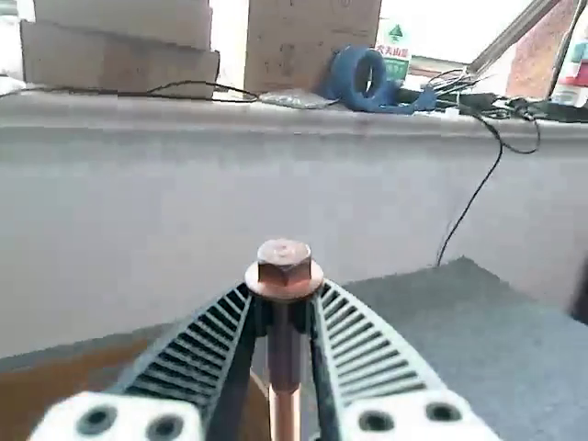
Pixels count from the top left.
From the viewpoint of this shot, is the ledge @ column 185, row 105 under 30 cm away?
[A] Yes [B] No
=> [B]
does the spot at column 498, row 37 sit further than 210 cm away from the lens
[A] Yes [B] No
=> [B]
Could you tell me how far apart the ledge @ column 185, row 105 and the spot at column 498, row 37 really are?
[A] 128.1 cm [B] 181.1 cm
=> [A]
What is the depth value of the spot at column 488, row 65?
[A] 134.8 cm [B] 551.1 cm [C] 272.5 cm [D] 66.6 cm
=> [A]
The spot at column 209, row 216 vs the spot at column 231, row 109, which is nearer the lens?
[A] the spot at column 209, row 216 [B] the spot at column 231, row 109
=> [B]
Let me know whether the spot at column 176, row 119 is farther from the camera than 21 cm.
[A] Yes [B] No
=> [A]
